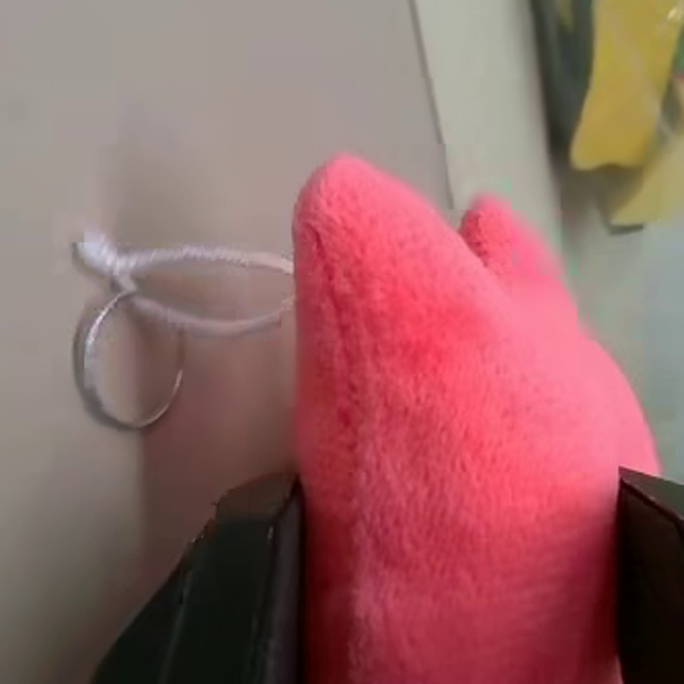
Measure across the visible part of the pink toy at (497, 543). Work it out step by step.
Actual span: about 3.3 cm
Edges: (308, 543), (616, 544)
Span in the image = sqrt((616 - 308)^2 + (544 - 543)^2) = 308 px
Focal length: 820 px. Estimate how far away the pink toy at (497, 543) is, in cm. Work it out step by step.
Depth = focal length * actual span / span in the image = 820 * 3.3 / 308 = 8.8 cm
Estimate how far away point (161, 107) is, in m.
0.106
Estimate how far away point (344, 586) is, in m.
0.082
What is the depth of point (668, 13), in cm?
27.6
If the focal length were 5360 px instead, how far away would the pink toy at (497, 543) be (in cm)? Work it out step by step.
Depth = focal length * actual span / span in the image = 5360 * 3.3 / 308 = 57.4 cm
